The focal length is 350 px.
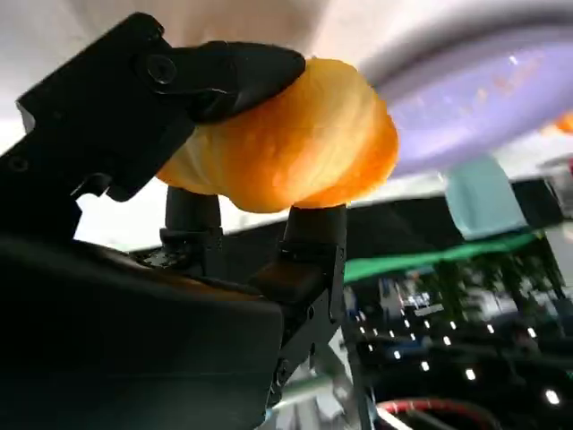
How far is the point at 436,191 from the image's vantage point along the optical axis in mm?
622

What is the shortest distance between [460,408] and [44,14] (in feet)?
16.54

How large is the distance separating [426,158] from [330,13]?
0.738 ft

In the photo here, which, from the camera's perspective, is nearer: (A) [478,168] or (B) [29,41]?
(B) [29,41]

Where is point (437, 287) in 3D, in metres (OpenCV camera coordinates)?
(1.763, 0.807, 4.097)

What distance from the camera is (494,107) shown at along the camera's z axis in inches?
10.95

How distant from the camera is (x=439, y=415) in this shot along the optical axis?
416.9cm

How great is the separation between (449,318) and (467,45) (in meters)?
4.47

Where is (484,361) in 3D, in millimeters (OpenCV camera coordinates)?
(2315, 1677, 4064)

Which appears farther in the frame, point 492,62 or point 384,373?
point 384,373

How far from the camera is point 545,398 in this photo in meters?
3.65

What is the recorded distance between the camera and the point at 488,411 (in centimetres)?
390.2

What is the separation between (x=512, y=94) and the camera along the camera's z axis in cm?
26.1

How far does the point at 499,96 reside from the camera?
0.26 metres

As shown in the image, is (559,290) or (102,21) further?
(559,290)

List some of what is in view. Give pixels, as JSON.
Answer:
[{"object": "roll", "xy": [295, 144]}]

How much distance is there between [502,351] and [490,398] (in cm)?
54.6

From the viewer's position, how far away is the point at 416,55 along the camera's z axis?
0.20m
